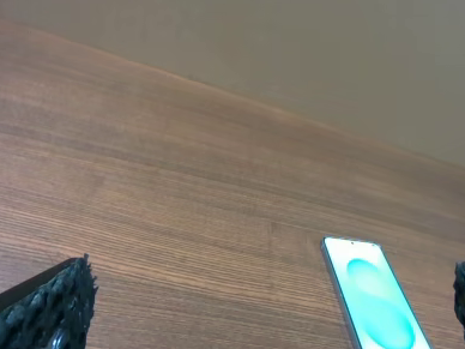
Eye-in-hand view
<question>what's the forward distance to the phone located at (x=386, y=332) from the fingertips along the gripper's axis
A rough figure will do. Answer in a sentence.</question>
<answer>In the gripper's forward direction, the gap from the tips to the phone located at (x=386, y=332) measures 6 inches.</answer>
<question>sideways + vertical offset from gripper axis to the phone located at (x=386, y=332)
A rough figure will do. Answer in a sentence.</question>
<answer>The horizontal and vertical correction to target the phone located at (x=386, y=332) is 3 inches to the right and 8 inches down.</answer>
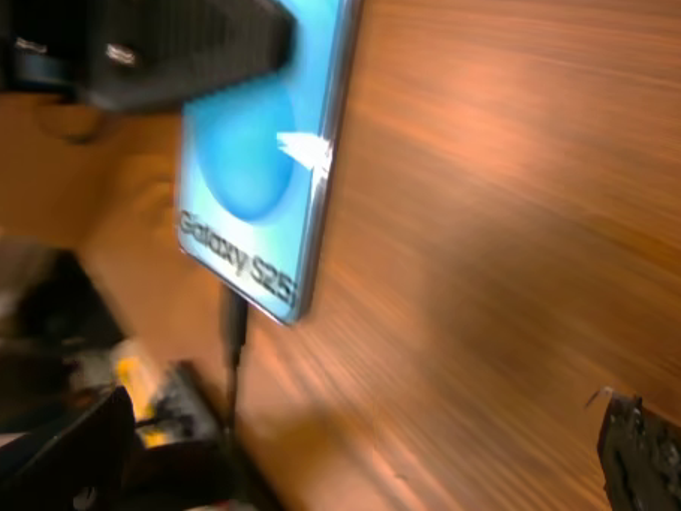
<question>what's the forward distance to the phone located at (x=258, y=156) from the fingertips along the gripper's axis
A rough figure will do. Answer in a sentence.</question>
<answer>In the gripper's forward direction, the gap from the tips to the phone located at (x=258, y=156) measures 3 inches.</answer>
